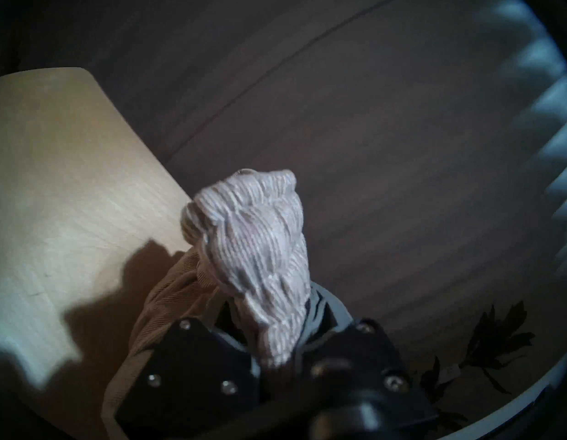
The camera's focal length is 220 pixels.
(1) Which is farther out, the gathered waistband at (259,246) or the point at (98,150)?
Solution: the point at (98,150)
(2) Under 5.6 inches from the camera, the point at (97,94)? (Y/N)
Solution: N
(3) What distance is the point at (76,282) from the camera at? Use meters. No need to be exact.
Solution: The point at (76,282) sits about 0.15 meters away.
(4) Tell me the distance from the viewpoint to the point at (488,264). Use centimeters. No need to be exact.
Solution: It's about 98 centimeters away.
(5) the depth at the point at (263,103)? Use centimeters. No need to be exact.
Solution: Estimated at 72 centimeters.
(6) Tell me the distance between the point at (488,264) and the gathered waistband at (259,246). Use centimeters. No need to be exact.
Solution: approx 141 centimeters
